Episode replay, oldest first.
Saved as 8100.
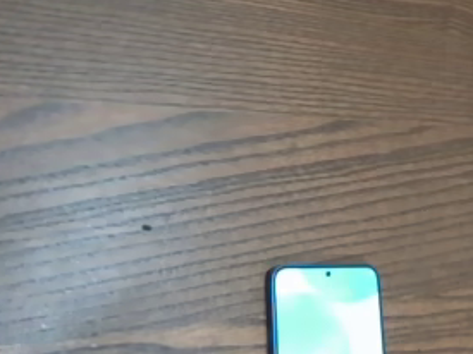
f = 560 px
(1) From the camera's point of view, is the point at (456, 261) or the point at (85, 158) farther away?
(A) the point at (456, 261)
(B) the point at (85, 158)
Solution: A
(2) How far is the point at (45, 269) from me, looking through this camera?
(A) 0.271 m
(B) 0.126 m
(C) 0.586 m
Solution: A
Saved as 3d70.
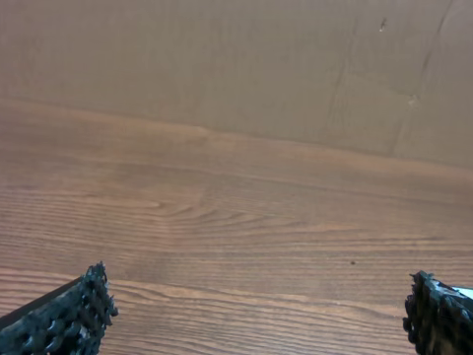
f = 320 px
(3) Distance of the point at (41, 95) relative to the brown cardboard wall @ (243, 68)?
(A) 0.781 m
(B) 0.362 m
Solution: B
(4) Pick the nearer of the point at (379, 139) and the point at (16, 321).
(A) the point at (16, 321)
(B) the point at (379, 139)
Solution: A
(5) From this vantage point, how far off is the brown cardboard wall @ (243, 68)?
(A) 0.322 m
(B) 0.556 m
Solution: B
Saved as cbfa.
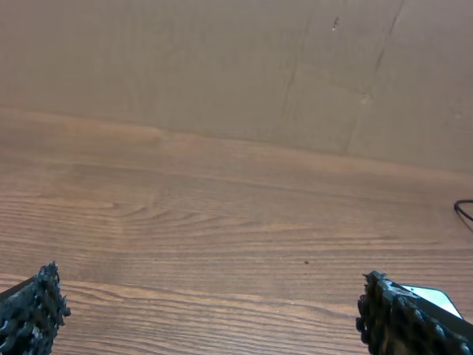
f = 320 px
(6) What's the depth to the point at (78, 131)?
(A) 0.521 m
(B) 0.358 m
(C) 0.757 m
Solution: A
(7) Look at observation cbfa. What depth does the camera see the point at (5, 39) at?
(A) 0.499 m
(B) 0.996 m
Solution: A
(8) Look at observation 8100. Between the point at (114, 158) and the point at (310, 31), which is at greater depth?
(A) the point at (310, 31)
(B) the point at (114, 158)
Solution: A
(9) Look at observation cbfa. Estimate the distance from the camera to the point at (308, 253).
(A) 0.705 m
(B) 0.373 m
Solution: B
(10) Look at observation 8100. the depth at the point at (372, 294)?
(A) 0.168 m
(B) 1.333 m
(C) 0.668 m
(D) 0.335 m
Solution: D
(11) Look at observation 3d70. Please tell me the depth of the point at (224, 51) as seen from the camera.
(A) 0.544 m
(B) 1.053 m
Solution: A
